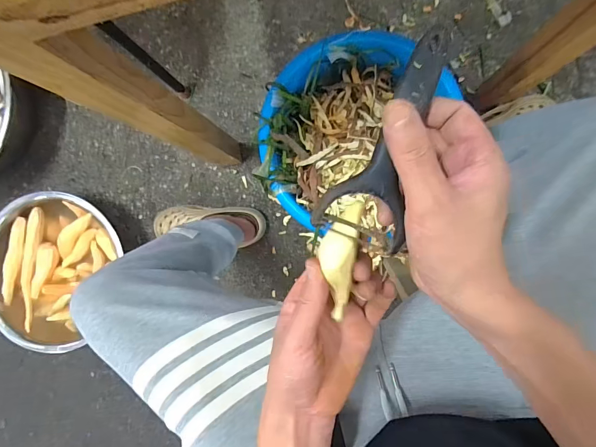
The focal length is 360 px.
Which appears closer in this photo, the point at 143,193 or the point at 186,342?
the point at 186,342

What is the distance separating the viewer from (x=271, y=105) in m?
0.621

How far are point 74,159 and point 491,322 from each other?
3.627ft

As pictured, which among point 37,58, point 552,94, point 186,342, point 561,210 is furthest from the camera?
point 552,94

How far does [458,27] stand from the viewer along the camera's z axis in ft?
2.895

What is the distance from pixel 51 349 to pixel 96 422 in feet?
0.964

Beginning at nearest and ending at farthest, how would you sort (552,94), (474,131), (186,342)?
(474,131), (186,342), (552,94)

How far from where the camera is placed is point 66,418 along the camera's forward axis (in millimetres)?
1018

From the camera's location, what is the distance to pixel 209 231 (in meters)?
0.745

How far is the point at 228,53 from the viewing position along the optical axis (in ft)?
3.147

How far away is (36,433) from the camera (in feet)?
3.376

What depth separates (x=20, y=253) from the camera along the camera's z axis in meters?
0.931

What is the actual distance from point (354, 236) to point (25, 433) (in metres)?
1.275

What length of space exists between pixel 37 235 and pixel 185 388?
765 millimetres

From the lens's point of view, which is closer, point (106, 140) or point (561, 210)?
point (561, 210)

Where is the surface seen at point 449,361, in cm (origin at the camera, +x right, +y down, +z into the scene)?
(15.8, 14.4, 37.8)

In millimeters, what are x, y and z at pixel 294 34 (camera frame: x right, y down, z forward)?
(-10, -489, 938)

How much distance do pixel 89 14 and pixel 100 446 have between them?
114.8cm

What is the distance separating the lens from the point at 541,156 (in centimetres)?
42.3

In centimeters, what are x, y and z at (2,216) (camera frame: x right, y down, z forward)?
(-74.7, -1.7, 91.6)

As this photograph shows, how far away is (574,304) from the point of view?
34.7 cm

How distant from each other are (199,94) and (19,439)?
43.64 inches

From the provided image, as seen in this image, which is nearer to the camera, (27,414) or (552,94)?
(552,94)
